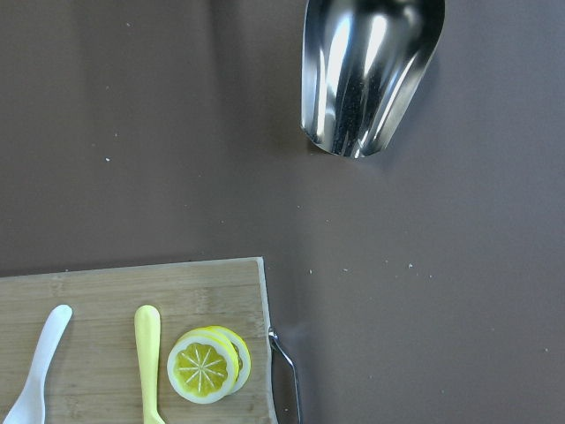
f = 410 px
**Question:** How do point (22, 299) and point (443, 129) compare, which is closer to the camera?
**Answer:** point (443, 129)

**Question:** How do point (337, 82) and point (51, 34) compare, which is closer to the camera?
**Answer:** point (337, 82)

